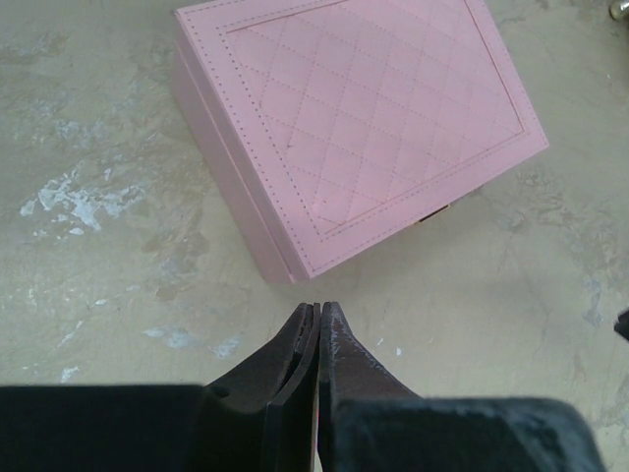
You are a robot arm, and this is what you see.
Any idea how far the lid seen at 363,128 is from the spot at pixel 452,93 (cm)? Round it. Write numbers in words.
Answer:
eight centimetres
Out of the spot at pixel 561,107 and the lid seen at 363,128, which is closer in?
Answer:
the lid seen at 363,128
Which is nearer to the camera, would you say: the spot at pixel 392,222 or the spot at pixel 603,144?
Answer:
the spot at pixel 392,222
